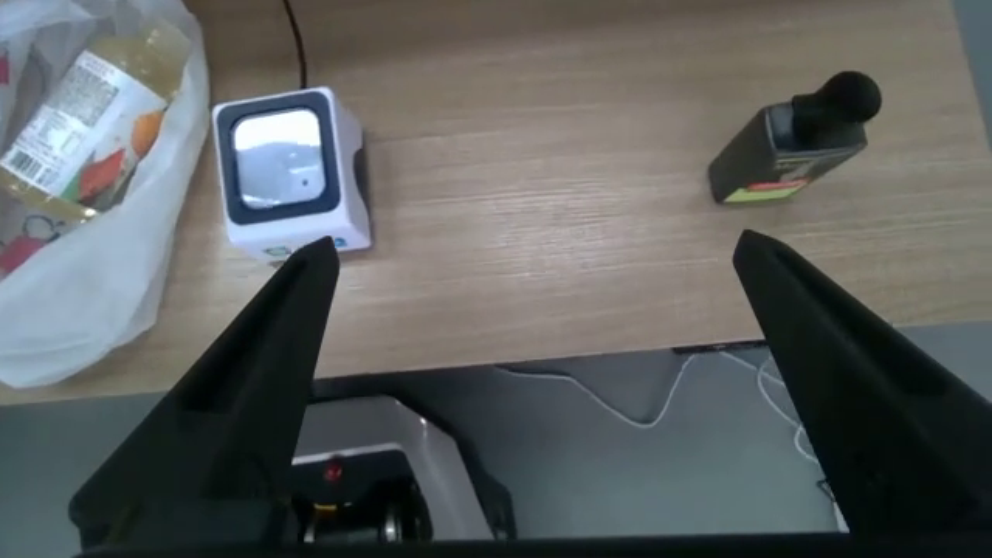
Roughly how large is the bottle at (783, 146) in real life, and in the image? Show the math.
Real size ~ 13.4 cm
Endpoints: (712, 192), (877, 88)
Size in the image = sqrt((877 - 712)**2 + (192 - 88)**2) = 195 px
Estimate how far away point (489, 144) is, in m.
0.427
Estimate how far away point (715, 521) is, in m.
1.064
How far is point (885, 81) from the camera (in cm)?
42.5
